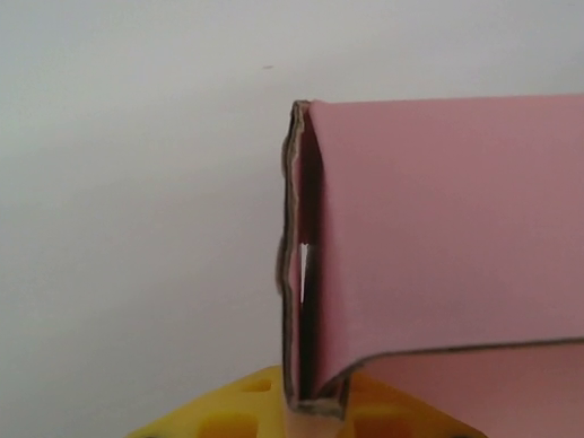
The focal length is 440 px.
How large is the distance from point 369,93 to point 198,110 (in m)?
0.080

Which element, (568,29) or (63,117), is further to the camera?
(568,29)

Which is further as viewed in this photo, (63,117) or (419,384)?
(63,117)

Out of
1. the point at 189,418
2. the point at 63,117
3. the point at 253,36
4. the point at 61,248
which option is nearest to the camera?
the point at 189,418

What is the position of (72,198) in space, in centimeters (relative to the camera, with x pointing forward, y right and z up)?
(17.7, -8.8, 0.8)

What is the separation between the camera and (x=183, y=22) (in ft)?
0.781

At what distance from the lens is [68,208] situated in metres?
0.174

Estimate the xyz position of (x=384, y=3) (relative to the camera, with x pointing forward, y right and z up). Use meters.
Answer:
(0.248, 0.052, 0.120)

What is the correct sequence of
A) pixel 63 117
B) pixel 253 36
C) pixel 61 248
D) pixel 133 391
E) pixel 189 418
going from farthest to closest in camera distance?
pixel 253 36
pixel 63 117
pixel 61 248
pixel 133 391
pixel 189 418

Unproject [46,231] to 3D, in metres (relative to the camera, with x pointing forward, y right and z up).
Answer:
(0.169, -0.094, -0.005)

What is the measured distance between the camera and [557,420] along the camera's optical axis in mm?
95

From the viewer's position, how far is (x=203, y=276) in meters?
0.159

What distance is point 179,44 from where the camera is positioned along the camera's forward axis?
0.747 feet

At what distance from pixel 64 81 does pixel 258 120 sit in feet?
0.321

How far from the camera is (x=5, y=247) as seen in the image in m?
0.164

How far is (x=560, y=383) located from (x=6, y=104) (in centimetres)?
23.8

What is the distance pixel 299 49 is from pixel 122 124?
0.096m

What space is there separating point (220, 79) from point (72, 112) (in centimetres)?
7.0

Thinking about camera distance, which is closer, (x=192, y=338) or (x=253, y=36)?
(x=192, y=338)

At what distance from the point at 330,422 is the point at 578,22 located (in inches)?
10.51

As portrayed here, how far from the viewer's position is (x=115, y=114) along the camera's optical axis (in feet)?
0.661

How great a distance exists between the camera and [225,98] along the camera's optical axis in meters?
0.207

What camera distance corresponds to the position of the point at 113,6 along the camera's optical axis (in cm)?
24.5
